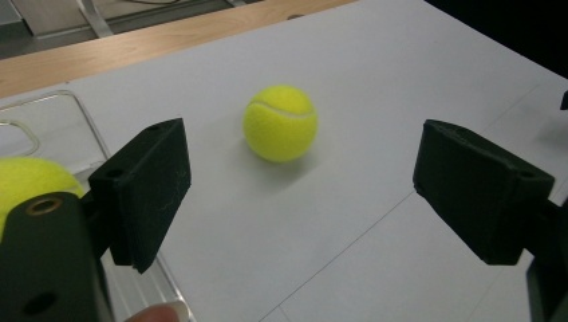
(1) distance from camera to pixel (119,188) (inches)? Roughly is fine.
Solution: 3
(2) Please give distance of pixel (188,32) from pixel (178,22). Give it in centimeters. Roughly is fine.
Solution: 3
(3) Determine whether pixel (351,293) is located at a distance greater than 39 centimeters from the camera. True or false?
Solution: False.
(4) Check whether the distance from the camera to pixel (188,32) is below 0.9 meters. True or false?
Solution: True.
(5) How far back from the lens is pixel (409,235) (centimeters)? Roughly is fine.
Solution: 25
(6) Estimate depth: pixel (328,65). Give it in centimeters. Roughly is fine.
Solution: 38
